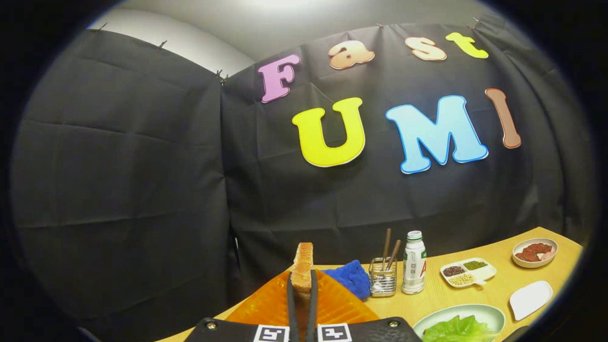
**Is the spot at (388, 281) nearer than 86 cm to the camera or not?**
yep

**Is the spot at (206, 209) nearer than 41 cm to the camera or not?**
nope

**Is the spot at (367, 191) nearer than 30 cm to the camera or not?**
nope

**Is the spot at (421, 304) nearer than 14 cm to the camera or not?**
nope

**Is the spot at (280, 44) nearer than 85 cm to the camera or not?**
nope

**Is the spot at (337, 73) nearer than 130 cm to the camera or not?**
yep

